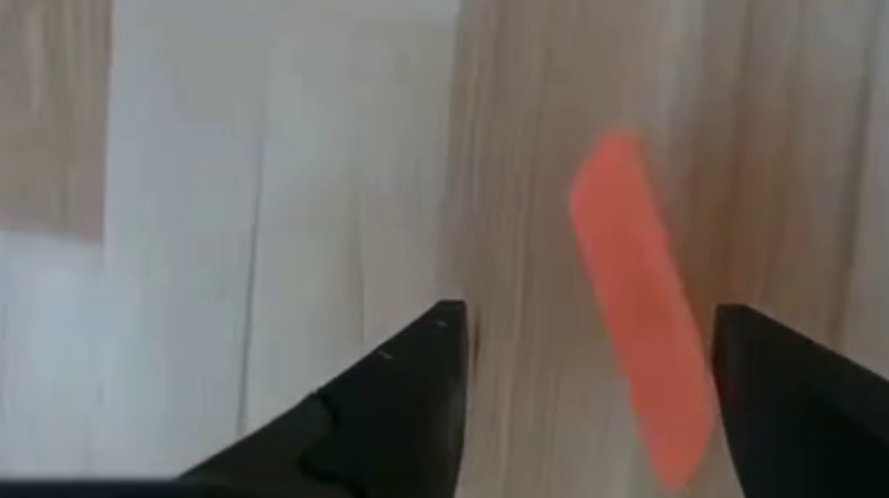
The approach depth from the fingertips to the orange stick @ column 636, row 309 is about 2.8 cm.
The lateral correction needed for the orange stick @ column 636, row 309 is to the right.
